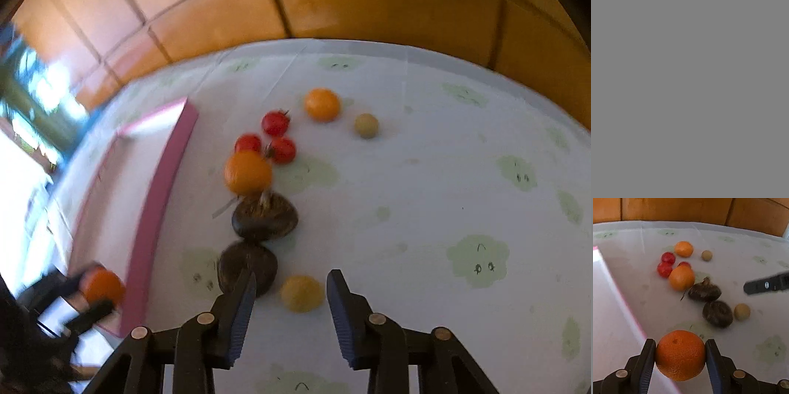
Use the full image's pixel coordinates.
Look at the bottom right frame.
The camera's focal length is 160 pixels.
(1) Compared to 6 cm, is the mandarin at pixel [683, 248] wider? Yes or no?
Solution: no
